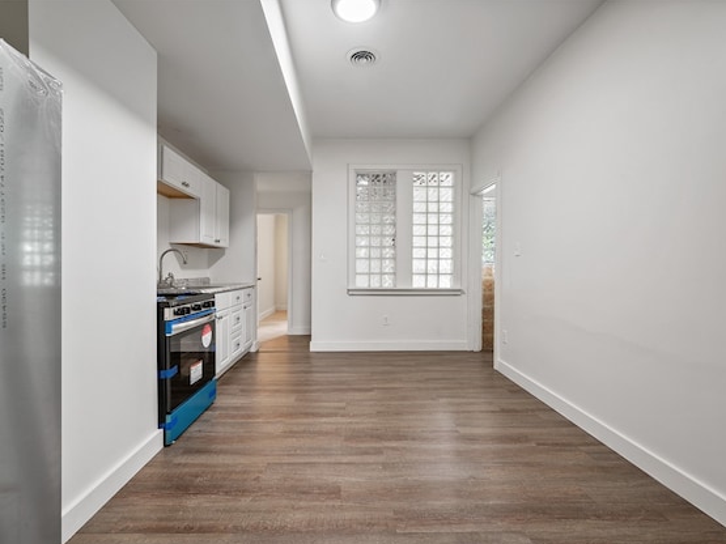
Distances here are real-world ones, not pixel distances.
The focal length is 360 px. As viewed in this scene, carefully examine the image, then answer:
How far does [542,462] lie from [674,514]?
20.6 inches

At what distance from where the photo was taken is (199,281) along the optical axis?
162 inches

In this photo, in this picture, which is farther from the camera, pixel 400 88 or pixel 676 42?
pixel 400 88

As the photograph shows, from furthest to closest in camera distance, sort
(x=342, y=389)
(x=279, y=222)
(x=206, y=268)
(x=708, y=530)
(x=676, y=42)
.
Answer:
(x=279, y=222) → (x=206, y=268) → (x=342, y=389) → (x=676, y=42) → (x=708, y=530)

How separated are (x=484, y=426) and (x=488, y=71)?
2673 mm

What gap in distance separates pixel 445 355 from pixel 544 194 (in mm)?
2181

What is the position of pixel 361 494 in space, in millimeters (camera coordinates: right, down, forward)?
(-7, 998, 1610)

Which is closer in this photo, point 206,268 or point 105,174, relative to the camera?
point 105,174

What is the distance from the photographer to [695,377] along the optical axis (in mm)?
1603

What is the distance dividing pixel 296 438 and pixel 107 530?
95 centimetres

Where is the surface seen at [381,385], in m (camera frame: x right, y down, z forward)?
(0.16, 0.98, 3.13)

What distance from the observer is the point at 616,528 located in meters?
1.43

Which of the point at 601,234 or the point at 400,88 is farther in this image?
the point at 400,88

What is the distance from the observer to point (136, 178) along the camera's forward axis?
179 cm

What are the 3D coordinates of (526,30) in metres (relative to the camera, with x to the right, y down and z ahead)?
(1.07, -1.59, 2.41)

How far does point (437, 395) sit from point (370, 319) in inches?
67.1

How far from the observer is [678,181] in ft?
5.52

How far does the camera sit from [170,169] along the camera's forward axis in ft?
9.78

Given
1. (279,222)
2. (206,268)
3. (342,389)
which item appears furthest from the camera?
(279,222)

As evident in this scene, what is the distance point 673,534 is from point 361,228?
12.1ft

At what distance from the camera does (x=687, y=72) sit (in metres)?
1.65

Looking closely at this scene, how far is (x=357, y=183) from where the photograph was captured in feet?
14.8

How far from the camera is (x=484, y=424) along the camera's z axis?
2367mm
